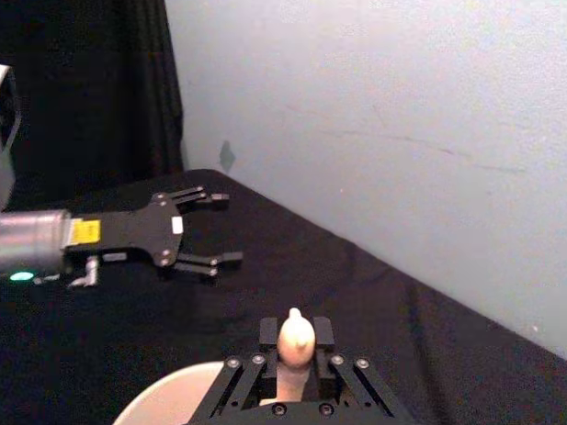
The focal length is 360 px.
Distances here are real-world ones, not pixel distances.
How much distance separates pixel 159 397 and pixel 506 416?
0.287 m

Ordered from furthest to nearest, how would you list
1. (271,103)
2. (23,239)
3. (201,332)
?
(271,103), (201,332), (23,239)

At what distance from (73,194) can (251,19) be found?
580 mm

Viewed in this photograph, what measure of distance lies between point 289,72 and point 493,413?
19.59 inches

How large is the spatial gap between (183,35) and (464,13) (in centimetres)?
61.5

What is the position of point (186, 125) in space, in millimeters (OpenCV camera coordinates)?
(-244, -219, 904)

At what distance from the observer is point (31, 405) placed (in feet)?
1.008

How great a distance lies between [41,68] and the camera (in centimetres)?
72.9

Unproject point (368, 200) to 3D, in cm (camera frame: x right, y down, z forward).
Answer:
(12.0, -1.7, 51.5)

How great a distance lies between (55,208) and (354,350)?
62.0 cm

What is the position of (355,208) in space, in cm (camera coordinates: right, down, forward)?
(10.6, -0.5, 53.8)

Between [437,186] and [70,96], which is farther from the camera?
[70,96]

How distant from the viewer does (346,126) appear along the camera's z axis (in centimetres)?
50.6

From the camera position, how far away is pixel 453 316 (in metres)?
0.412

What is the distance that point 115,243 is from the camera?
30.7 cm

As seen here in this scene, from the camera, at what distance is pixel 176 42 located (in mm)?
814

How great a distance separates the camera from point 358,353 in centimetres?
36.4

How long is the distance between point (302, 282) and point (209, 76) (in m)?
0.500

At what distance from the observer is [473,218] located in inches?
15.86

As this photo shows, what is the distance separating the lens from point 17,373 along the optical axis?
1.102 feet

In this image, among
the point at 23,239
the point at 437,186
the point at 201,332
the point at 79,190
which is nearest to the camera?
the point at 23,239

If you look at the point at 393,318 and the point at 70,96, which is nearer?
the point at 393,318
